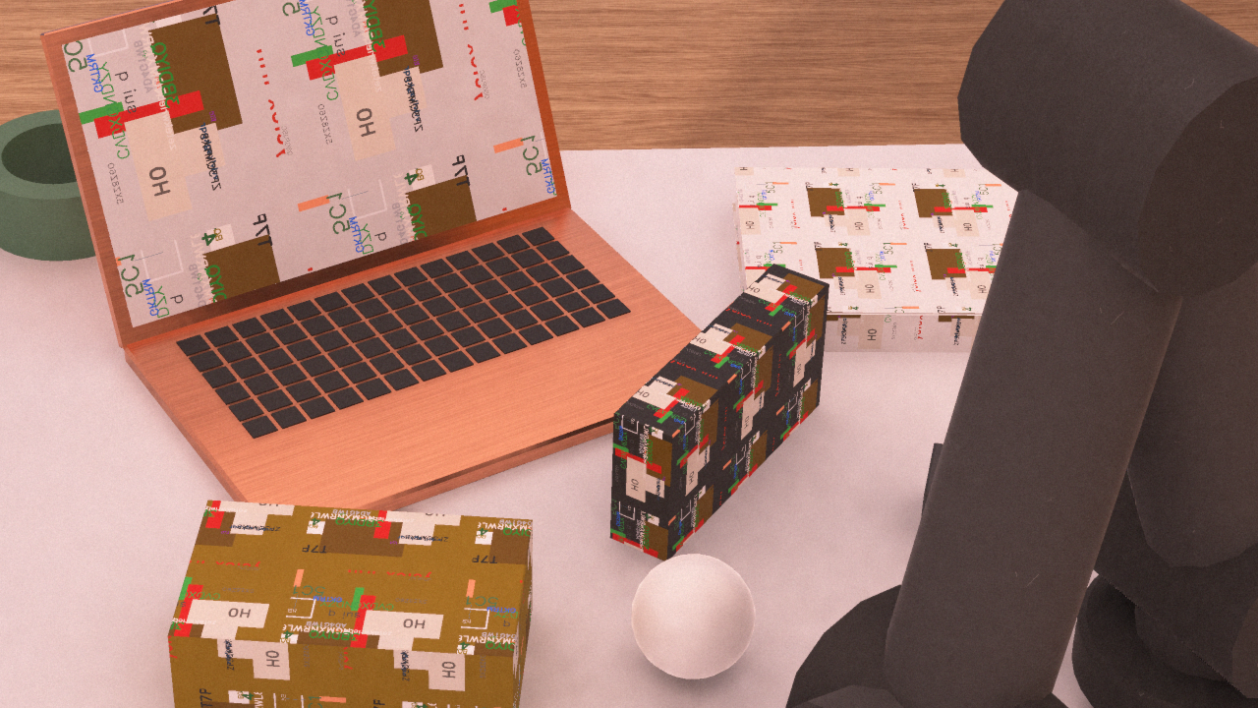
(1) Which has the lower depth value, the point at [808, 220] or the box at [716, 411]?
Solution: the box at [716, 411]
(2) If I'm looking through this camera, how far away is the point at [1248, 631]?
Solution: 1.36m
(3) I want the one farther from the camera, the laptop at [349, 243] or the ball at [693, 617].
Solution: the laptop
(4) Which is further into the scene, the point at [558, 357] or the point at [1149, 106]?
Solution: the point at [558, 357]
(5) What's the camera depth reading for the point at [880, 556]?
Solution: 1.55m
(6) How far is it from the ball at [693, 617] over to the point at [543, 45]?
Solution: 2.32m
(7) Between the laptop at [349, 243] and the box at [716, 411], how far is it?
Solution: 0.33m
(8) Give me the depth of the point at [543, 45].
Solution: 3.67m
